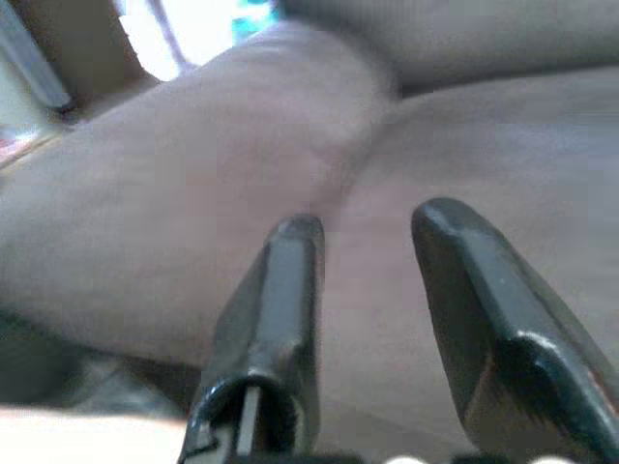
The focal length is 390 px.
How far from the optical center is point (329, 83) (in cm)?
35.6

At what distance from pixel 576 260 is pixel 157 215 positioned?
27.0 cm

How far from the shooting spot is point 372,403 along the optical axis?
0.900ft

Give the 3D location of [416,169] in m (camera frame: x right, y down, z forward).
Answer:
(0.101, -0.052, 0.371)

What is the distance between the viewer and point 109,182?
0.820 ft

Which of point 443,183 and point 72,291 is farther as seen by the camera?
point 443,183

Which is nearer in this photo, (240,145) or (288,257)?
(288,257)

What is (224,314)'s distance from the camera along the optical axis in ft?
0.220

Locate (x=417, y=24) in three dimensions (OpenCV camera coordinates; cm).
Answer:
(14.7, -27.3, 53.5)

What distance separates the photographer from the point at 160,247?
0.786 ft

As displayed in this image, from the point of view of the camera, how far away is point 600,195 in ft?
0.924

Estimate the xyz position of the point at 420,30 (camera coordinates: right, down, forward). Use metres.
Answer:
(0.150, -0.264, 0.533)

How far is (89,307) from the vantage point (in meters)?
0.250

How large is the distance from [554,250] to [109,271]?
29.2 cm

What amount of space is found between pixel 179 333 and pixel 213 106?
0.164 meters

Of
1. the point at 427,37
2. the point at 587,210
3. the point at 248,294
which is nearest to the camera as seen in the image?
the point at 248,294

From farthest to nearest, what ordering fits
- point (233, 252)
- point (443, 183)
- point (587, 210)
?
point (443, 183)
point (587, 210)
point (233, 252)

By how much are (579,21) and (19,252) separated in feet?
2.095

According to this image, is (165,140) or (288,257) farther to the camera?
(165,140)

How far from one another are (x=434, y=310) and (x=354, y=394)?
0.712 ft

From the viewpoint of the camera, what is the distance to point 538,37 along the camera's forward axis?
513 millimetres

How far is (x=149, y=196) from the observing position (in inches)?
9.59
